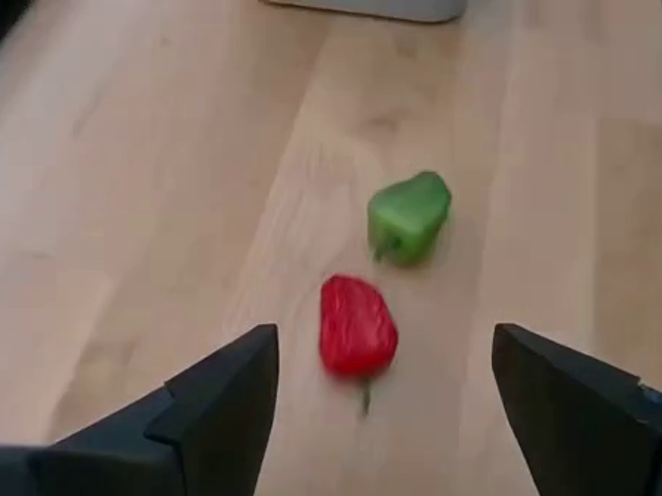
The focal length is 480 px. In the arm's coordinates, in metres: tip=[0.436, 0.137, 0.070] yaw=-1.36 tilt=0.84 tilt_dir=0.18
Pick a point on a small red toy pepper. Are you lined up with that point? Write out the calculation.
Small red toy pepper: pixel (359, 327)
Spot straight below the gripper: (369, 416)
Offset right in the picture ~ -0.004 m
Offset up in the picture ~ 0.024 m
Picture right, in the arm's axes = (cos(yaw), sin(yaw)) = (cos(-1.36), sin(-1.36)) = (0.209, -0.978)
Picture up, in the arm's axes = (-sin(yaw), cos(yaw)) = (0.978, 0.209)
Move = offset right * picture right + offset up * picture up = -0.004 * (0.209, -0.978) + 0.024 * (0.978, 0.209) = (0.023, 0.009) m
Target = tip + move = (0.436, 0.137) + (0.023, 0.009) = (0.459, 0.146) m
Distance to move = sqrt(0.023**2 + 0.009**2) = 0.025 m
Lined up (within 0.02 m)? 0.025 >= 0.02, so no
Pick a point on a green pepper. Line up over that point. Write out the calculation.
Green pepper: pixel (408, 209)
Spot straight below the gripper: (369, 416)
Offset right in the picture ~ 0.015 m
Offset up in the picture ~ 0.070 m
Picture right, in the arm's axes = (cos(yaw), sin(yaw)) = (cos(-1.36), sin(-1.36)) = (0.209, -0.978)
Picture up, in the arm's axes = (-sin(yaw), cos(yaw)) = (0.978, 0.209)
Move = offset right * picture right + offset up * picture up = 0.015 * (0.209, -0.978) + 0.070 * (0.978, 0.209) = (0.072, 0.000) m
Target = tip + move = (0.436, 0.137) + (0.072, 0.000) = (0.508, 0.137) m
Distance to move = sqrt(0.072**2 + 0.000**2) = 0.072 m
Lined up before the move (within 0.02 m)? 0.072 >= 0.02, so no
